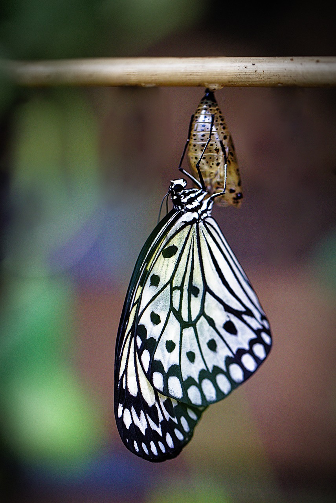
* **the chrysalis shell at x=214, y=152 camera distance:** 0.138 m
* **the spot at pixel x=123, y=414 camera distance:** 0.131 m
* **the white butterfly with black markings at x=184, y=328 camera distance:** 0.130 m
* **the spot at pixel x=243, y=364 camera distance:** 0.118 m
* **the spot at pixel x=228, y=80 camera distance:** 0.126 m
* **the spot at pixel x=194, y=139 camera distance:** 0.136 m
